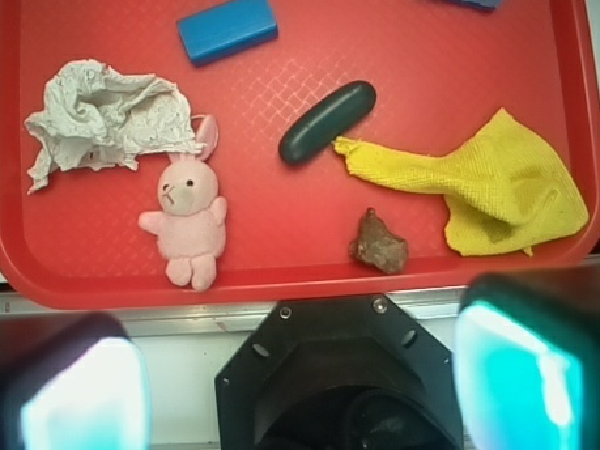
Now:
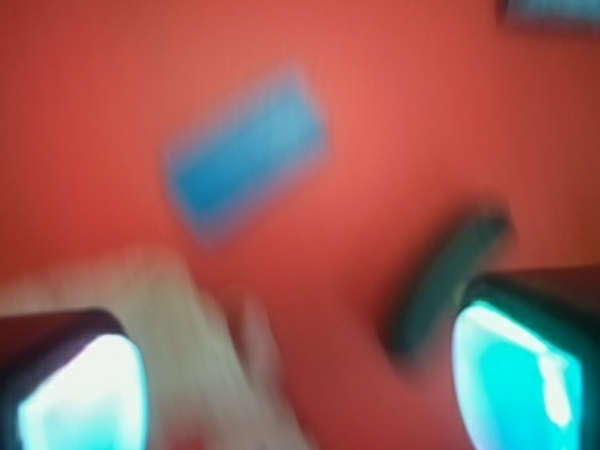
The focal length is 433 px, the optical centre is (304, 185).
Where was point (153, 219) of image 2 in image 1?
[165, 52]
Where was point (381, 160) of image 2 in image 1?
[306, 51]
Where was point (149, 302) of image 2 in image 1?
[149, 92]
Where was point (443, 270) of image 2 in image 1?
[325, 115]
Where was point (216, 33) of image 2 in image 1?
out of view
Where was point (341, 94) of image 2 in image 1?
[292, 9]
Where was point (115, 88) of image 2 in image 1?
out of view
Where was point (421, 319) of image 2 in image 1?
[304, 140]
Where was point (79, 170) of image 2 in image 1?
[131, 17]
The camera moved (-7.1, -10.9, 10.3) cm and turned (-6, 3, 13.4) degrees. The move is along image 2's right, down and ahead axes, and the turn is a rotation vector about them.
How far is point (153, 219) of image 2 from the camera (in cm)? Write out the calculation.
Same point in image 1: (165, 52)
Lens distortion: small
With the camera's turn undone = (165, 52) rotated by (6, -3, -13.4) degrees = (100, 39)
Shift in y = 39 - 219 = -180 px
Pixels from centre = 39 - 185 = -146 px
Depth = (focal length × move down - pixels from centre × move ahead) / shift = (433 × (-10.9) - (-146) × 10.3) / (-180) = (-4719.7 - (-1503.8)) / (-180) = -3215.9 / (-180) = 17.9 cm
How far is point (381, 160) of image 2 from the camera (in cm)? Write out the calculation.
Same point in image 1: (306, 51)
Lens distortion: small
With the camera's turn undone = (306, 51) rotated by (6, -3, -13.4) degrees = (245, 5)
Shift in y = 5 - 160 = -155 px
Pixels from centre = 5 - 185 = -180 px
Depth = (focal length × move down - pixels from centre × move ahead) / shift = (433 × (-10.9) - (-180) × 10.3) / (-155) = (-4719.7 - (-1854)) / (-155) = -2865.7 / (-155) = 18.5 cm
